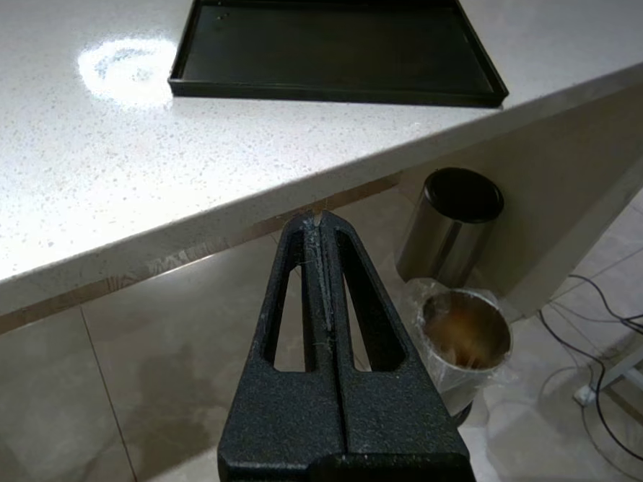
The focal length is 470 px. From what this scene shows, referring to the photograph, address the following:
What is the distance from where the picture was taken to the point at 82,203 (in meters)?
0.372

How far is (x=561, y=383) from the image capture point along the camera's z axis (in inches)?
50.03

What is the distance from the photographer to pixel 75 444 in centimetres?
101.5

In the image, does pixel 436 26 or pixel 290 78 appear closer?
pixel 290 78

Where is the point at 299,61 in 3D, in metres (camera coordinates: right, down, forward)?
(-0.027, -0.208, 0.551)

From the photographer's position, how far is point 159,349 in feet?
3.935

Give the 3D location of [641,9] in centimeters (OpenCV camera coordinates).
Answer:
(47.8, -34.8, 76.0)

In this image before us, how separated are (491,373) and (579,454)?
446mm

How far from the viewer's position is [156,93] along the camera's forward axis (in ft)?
1.599

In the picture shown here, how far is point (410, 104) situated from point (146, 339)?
0.984 m

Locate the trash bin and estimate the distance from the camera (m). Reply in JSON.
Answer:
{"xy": [465, 332], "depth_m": 1.113}

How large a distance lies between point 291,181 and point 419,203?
945mm

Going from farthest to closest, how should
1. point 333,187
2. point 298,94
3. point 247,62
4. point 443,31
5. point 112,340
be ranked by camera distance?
1. point 112,340
2. point 443,31
3. point 247,62
4. point 298,94
5. point 333,187

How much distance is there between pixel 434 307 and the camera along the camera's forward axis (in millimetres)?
1038

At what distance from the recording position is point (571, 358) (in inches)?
52.11

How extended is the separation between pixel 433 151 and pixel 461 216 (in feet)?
2.541

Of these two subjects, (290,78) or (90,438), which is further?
(90,438)

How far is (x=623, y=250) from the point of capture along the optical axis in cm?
161.6
